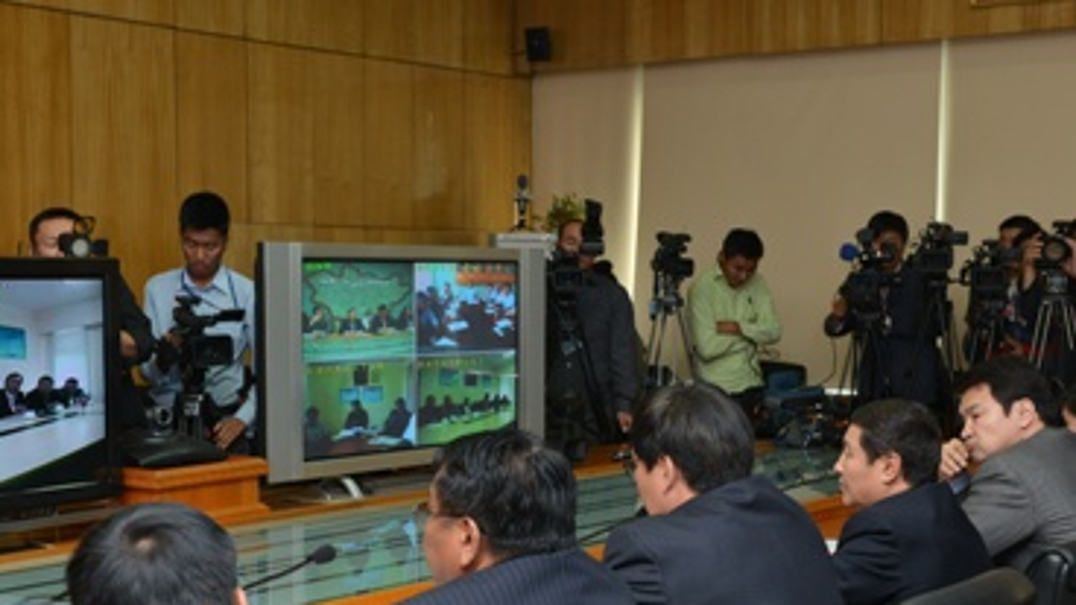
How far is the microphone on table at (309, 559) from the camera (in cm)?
340.7
